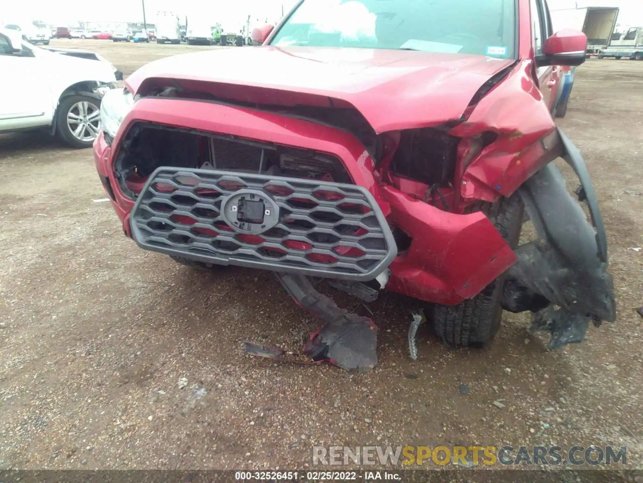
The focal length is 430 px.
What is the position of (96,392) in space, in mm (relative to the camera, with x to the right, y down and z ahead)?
(-1012, 682, 1917)

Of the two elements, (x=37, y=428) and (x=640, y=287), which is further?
(x=640, y=287)

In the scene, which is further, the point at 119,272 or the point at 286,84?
the point at 119,272

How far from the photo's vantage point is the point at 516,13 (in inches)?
95.6

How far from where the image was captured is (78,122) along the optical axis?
235 inches

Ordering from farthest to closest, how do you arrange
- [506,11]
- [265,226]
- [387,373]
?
[506,11] > [387,373] > [265,226]

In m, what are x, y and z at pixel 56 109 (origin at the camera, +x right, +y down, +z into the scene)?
(-3.54, -1.77, 5.68)

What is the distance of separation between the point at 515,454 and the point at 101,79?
6656mm

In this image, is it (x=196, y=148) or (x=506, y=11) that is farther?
(x=506, y=11)

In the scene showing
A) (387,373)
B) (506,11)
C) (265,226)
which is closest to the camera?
(265,226)

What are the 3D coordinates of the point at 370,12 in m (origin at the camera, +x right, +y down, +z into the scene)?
(0.32, -1.46, 2.73)

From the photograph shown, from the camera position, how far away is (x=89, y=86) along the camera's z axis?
597 cm

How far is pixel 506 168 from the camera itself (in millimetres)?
1549

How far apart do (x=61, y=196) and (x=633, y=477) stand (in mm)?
4841

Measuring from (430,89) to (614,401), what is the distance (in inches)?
60.9

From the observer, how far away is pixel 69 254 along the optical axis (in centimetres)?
313

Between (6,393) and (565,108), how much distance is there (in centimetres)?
859

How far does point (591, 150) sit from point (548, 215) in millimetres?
4940

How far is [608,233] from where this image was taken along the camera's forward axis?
3299 mm

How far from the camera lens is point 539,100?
68.3 inches

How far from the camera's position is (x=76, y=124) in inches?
237

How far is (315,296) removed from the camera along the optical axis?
6.52ft

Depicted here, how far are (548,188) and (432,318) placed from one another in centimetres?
78
